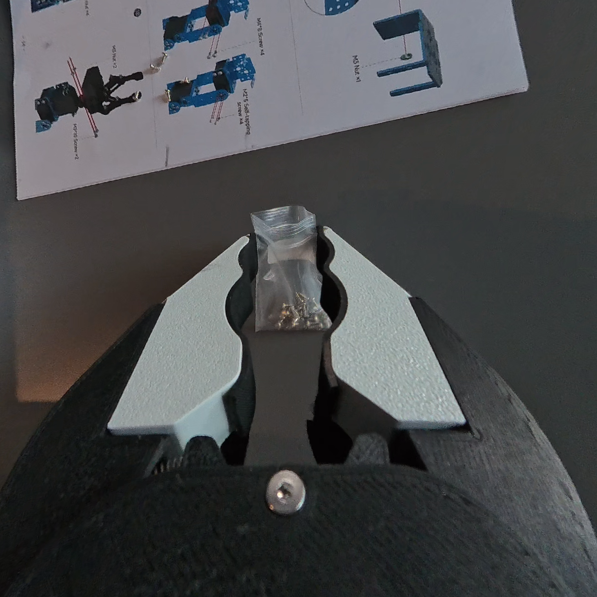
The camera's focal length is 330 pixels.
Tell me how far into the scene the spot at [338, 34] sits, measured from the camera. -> 15.3 cm
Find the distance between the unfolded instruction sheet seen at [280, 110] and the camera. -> 16.1 cm
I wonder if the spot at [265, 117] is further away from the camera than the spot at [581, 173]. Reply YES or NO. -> YES
